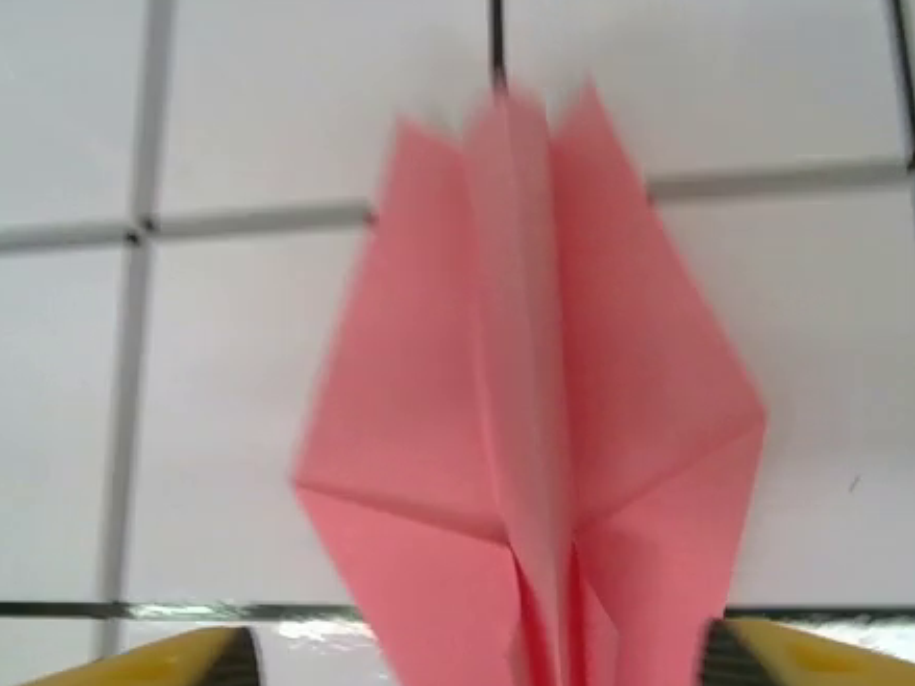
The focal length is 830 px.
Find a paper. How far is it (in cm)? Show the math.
Pixel: (530, 457)
Edge pixels: (313, 413), (743, 522)
Size in pixels = sqrt((743 - 313)^2 + (522 - 413)^2) = 444 px
Actual size: about 10.4 cm
Depth = focal length * actual size / size in pixels = 830 * 10.4 / 444 = 19.4 cm
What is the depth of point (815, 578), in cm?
17.8
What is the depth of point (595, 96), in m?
0.211
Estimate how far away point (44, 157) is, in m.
0.238
